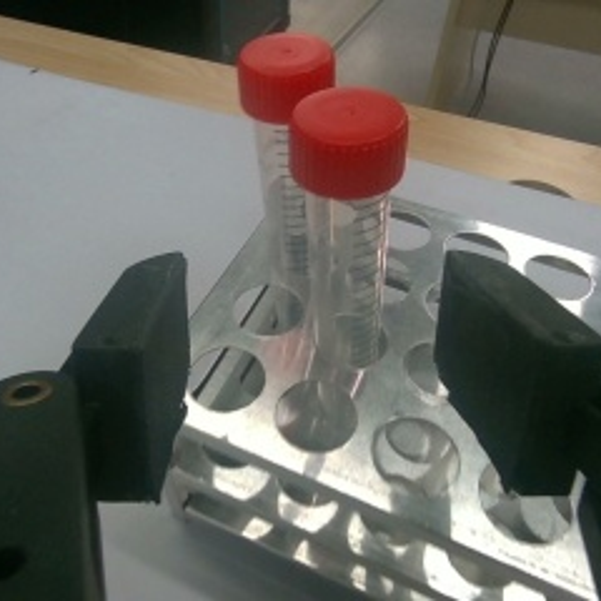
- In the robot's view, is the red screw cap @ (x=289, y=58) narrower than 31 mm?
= Yes.
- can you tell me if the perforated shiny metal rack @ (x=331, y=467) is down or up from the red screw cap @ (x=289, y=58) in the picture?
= down
